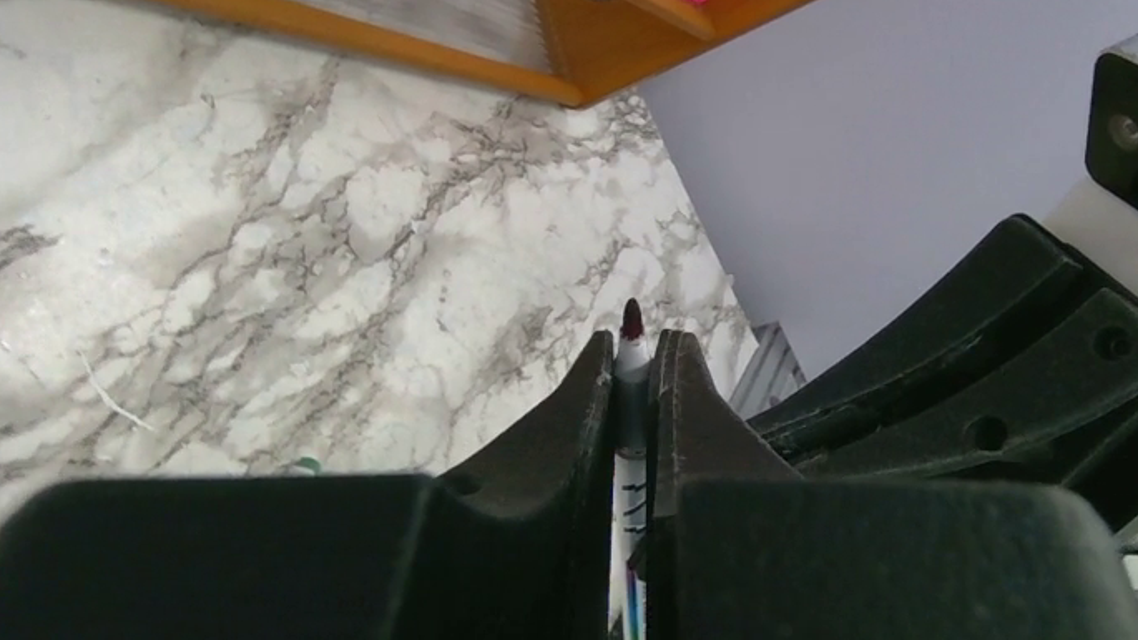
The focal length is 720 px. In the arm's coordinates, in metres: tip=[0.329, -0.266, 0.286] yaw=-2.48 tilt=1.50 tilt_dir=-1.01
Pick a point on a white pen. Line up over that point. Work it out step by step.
White pen: at (632, 348)
Where the gripper would land: (67, 519)
Gap right in the picture ~ -0.017 m (measured in the arm's xy plane; from this camera angle, the point appears right of the landing spot)
Gap up in the picture ~ -0.010 m (measured in the arm's xy plane; from this camera angle, the point appears above the landing spot)
Picture right, in the arm's axes = (cos(yaw), sin(yaw)) = (cos(-2.48), sin(-2.48)) = (-0.789, -0.614)
Picture up, in the arm's axes = (-sin(yaw), cos(yaw)) = (0.614, -0.789)
Move = gap right * picture right + gap up * picture up = -0.017 * (-0.789, -0.614) + (-0.010) * (0.614, -0.789) = (0.007, 0.018) m
New position = tip + move = (0.329, -0.266) + (0.007, 0.018) = (0.336, -0.248) m
Length of the move = sqrt(0.007**2 + 0.018**2) = 0.019 m
Lined up before the move (within 0.02 m)? 0.019 < 0.02, so yes
